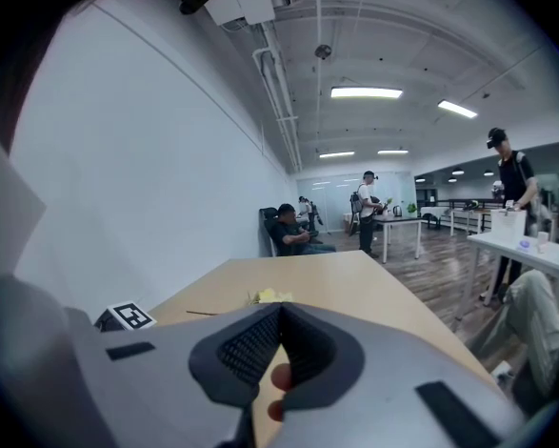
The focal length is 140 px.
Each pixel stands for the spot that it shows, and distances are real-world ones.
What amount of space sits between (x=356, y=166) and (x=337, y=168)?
0.722 metres

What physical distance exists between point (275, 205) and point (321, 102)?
2762mm

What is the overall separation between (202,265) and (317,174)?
4.987 metres

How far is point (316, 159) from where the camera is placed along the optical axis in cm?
490.7

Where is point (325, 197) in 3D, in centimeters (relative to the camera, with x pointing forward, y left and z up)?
(501.8, -164.3, 95.3)

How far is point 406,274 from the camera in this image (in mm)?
1589

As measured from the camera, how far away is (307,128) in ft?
13.051

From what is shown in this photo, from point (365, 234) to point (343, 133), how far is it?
11.945ft

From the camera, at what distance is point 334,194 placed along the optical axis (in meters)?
4.932

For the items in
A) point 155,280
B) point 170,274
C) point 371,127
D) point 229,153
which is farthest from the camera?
point 371,127

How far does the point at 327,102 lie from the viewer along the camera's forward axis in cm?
281.0

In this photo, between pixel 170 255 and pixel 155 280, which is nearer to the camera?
pixel 155 280

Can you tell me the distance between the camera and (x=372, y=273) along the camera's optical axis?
1.837 ft

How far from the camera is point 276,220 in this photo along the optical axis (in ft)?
6.047

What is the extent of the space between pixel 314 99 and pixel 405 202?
189.22 inches

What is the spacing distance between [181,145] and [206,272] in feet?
2.656

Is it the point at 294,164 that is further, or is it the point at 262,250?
the point at 294,164

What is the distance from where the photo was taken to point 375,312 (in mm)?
330

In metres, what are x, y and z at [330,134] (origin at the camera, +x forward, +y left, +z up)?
(4.288, -1.711, 3.018)

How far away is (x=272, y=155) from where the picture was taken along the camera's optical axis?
3084 millimetres

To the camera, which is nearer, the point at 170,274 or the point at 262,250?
the point at 170,274

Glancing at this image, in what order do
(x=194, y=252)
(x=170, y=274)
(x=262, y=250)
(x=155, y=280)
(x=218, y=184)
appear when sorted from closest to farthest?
(x=155, y=280), (x=170, y=274), (x=194, y=252), (x=218, y=184), (x=262, y=250)

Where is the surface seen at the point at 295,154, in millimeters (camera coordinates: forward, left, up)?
(4087, -477, 2074)
